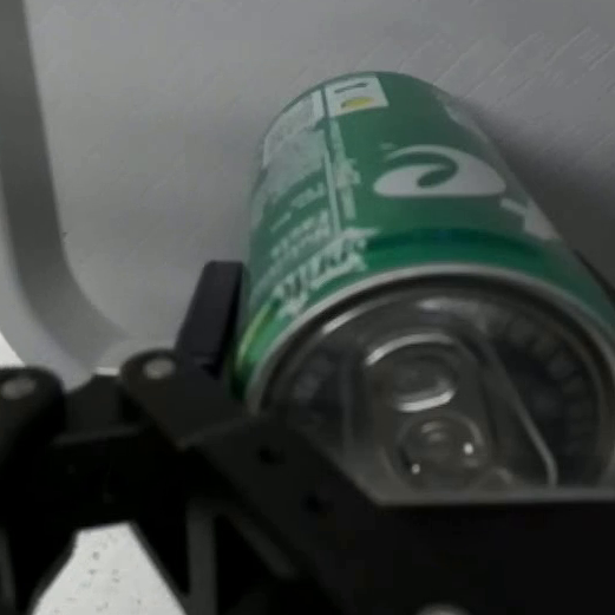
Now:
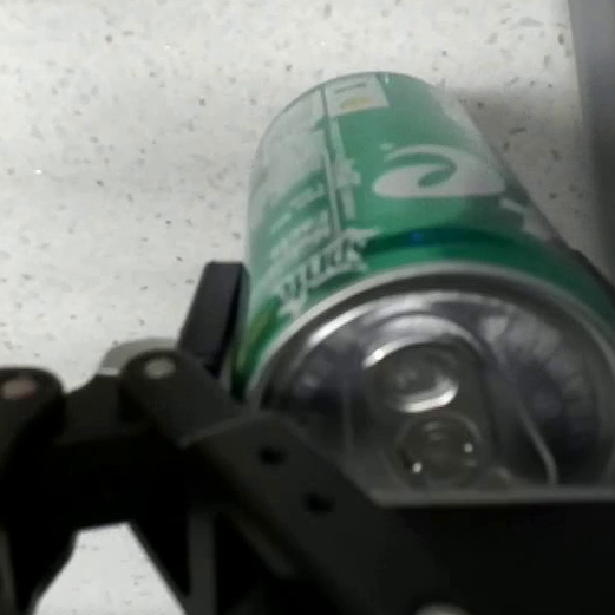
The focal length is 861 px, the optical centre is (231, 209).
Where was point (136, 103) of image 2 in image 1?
out of view
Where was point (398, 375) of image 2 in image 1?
moved
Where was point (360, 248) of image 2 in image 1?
moved
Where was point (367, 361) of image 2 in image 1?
moved
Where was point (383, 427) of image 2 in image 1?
moved
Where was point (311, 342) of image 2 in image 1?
moved
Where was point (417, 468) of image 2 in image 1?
moved
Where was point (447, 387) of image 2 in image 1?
moved
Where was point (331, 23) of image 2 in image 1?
out of view
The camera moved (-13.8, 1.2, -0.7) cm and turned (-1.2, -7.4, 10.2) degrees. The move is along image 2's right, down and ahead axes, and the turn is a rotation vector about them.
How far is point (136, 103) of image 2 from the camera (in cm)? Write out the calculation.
In image 1: out of view, so can't triangulate
Depth ≈ 25.8 cm
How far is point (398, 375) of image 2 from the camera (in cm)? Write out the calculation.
In image 1: it moved, so can't triangulate
Depth ≈ 12.6 cm
